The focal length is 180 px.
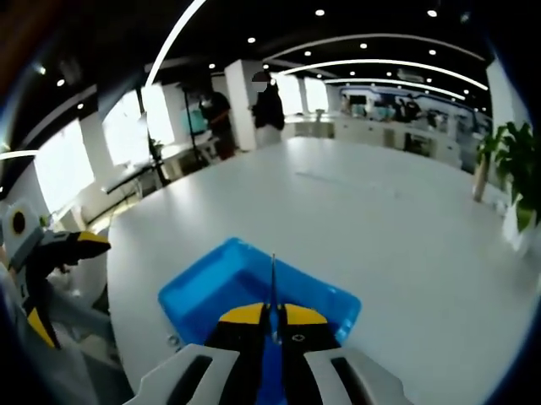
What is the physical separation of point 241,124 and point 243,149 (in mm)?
614

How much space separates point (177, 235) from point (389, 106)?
17.127ft

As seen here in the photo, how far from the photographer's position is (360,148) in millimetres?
760

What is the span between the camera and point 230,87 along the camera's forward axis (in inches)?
124.06

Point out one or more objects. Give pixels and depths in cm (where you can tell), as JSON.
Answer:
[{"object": "tweezers", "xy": [272, 283]}, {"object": "container", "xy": [212, 291], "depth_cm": 20.6}]

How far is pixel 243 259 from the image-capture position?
0.222m

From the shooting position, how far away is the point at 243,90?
2.996m

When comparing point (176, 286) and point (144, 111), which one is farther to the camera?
point (144, 111)

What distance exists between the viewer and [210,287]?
0.204 metres

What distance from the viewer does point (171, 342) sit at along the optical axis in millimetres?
148

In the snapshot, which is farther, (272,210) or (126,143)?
(126,143)

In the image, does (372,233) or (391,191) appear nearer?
(372,233)

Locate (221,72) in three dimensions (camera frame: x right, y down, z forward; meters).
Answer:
(-1.223, -3.474, 3.190)

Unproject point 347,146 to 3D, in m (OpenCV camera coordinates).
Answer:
(0.379, -0.353, 0.801)

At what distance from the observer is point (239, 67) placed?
271.7 cm

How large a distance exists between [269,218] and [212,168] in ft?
1.724

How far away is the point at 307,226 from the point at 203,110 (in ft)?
6.479

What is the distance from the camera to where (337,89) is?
178.58 inches
